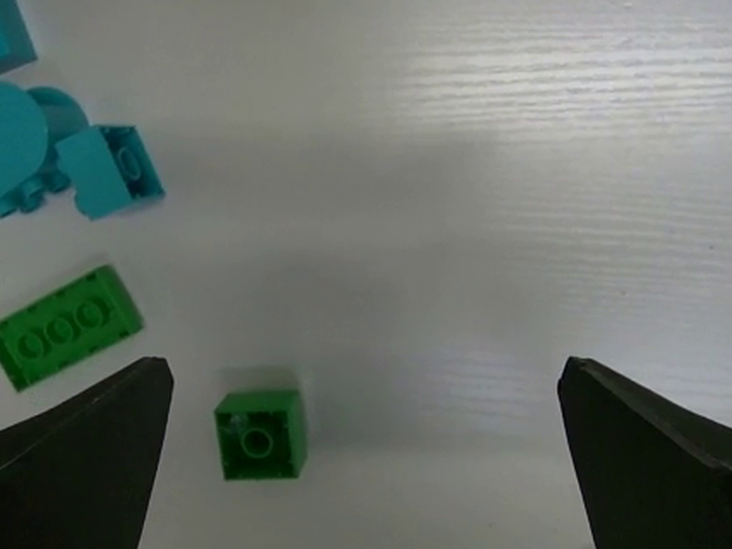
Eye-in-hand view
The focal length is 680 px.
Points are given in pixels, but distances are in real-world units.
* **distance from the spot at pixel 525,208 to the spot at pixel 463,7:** 79 mm
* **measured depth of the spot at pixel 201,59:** 266 mm
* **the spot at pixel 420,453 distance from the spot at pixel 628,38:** 185 mm
